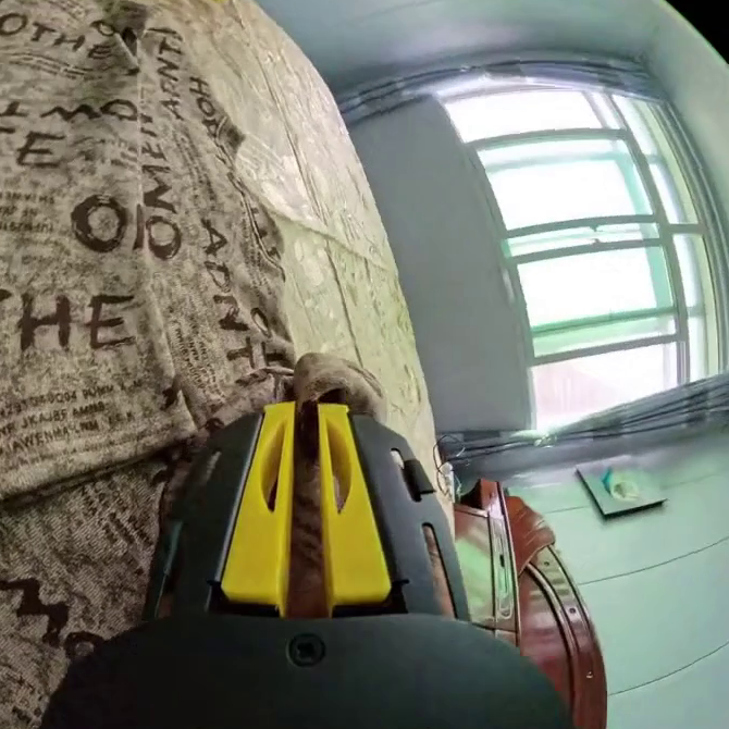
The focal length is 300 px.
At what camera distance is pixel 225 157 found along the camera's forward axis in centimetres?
33.6

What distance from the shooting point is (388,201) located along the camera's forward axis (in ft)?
6.927

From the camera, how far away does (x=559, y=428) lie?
2215mm

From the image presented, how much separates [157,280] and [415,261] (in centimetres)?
214.1

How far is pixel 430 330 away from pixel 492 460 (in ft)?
3.763

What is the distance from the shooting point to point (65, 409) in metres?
0.115

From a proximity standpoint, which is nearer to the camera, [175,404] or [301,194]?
[175,404]

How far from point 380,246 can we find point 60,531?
54.11 inches

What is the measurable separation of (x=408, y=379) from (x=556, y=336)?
5.576 feet

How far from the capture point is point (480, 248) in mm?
2106

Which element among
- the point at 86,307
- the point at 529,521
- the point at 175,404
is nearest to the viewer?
the point at 86,307

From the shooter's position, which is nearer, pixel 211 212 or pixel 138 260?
pixel 138 260

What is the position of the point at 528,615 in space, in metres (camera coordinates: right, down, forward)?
(0.832, 1.088, 0.993)

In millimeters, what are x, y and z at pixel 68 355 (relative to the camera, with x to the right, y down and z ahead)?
(-173, -15, 124)

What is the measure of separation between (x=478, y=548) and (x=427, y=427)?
701 mm

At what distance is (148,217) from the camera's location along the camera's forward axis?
0.206 meters

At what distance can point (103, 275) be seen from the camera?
15.7 centimetres

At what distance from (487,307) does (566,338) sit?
2.383ft

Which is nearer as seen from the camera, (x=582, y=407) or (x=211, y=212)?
(x=211, y=212)

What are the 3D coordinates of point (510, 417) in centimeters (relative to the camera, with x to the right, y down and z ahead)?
(120.2, 38.3, 232.5)

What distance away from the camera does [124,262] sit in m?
0.176

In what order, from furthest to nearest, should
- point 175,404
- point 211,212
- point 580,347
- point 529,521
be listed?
point 580,347 → point 529,521 → point 211,212 → point 175,404

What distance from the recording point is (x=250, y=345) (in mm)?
314
